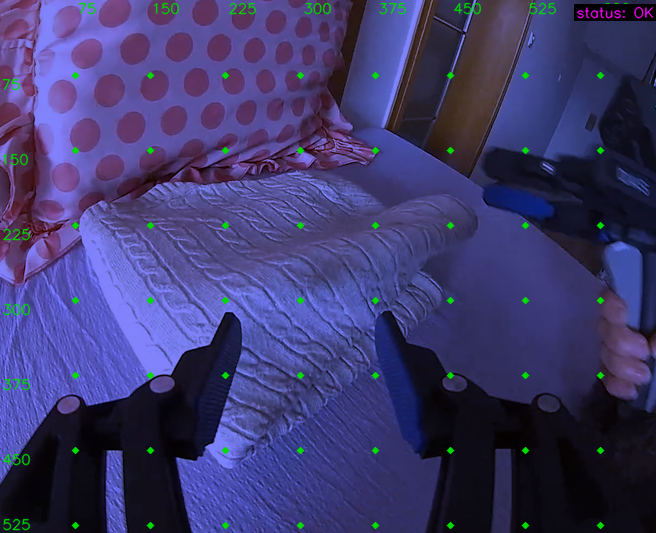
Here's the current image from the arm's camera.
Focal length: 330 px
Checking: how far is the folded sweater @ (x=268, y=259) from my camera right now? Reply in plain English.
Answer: Around 19.4 centimeters.
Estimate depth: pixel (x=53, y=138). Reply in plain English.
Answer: Around 18.6 centimeters.
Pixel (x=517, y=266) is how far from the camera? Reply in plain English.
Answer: The depth is 38.2 centimeters.
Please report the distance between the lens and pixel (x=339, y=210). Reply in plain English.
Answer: 27.5 centimeters, roughly.
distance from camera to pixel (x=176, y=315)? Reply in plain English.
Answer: About 16.2 centimeters from the camera.
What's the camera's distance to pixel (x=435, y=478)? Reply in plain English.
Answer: Looks like 17.6 centimeters.
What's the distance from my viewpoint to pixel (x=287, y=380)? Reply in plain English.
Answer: It's 17.3 centimeters away.
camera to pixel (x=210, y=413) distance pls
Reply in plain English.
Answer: That's 7.9 centimeters.
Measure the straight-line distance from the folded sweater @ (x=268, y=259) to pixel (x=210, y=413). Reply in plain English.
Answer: Straight line: 12.3 centimeters.
